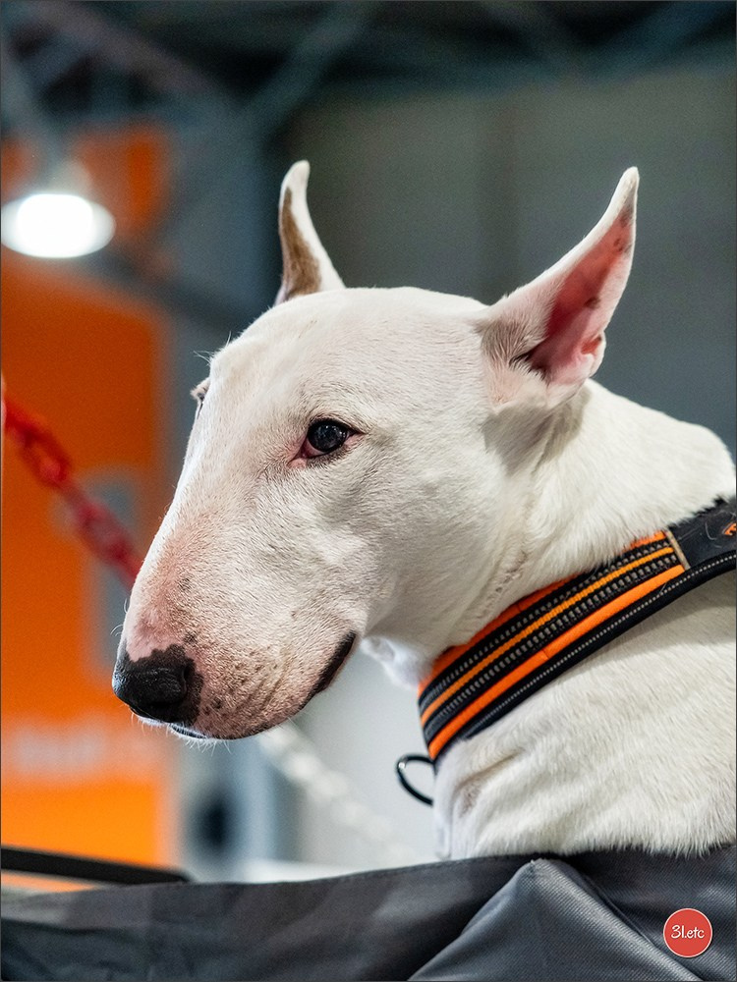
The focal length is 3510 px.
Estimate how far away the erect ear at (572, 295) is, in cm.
145.5
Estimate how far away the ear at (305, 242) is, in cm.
151.5
